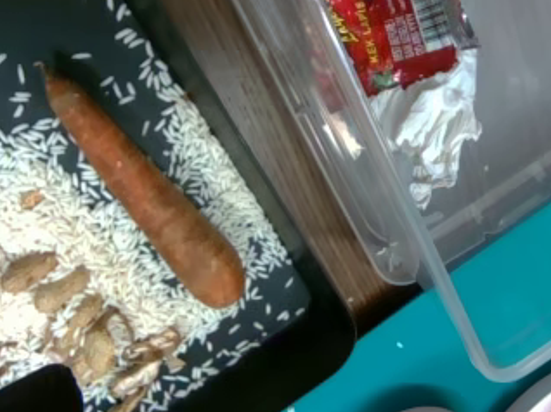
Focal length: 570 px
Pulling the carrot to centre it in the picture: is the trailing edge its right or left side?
left

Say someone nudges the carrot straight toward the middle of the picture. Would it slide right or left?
right

